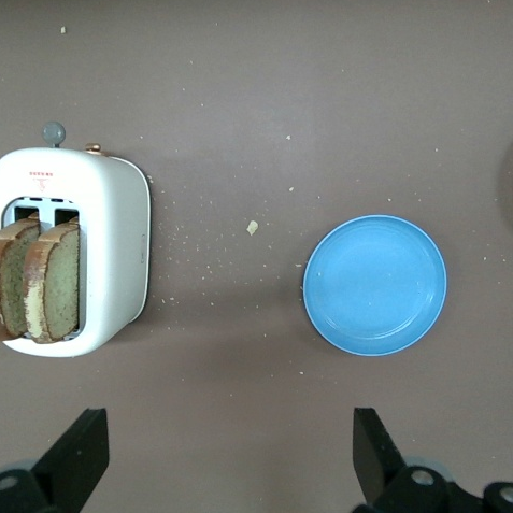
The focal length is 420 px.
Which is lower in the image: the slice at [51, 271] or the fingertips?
the fingertips
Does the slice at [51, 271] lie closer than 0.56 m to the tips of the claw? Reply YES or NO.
YES
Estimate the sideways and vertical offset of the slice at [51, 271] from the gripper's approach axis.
left 0.176 m; up 0.033 m
